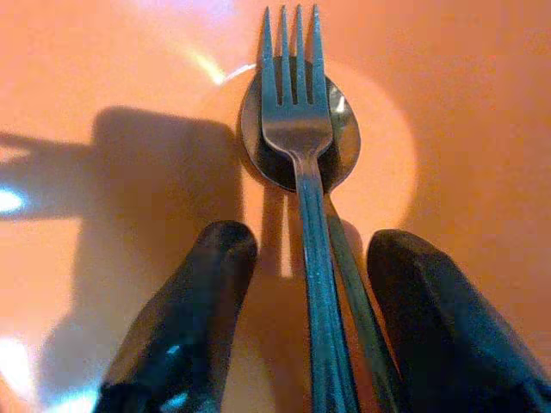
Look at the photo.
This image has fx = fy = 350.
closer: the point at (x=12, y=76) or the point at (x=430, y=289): point at (x=430, y=289)
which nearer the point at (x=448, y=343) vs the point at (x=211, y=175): point at (x=448, y=343)
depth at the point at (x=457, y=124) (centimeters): 12.6
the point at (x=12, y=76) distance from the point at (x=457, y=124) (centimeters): 14.3
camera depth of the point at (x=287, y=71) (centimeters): 13.5
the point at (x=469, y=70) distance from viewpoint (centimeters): 12.2
